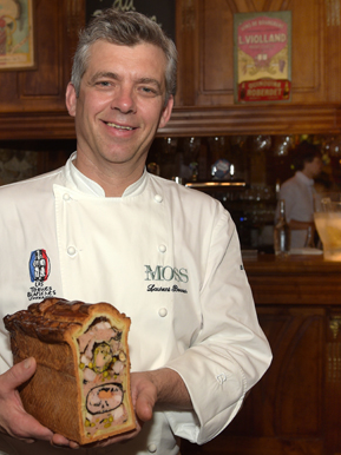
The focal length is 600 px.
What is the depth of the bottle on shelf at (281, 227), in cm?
364.5
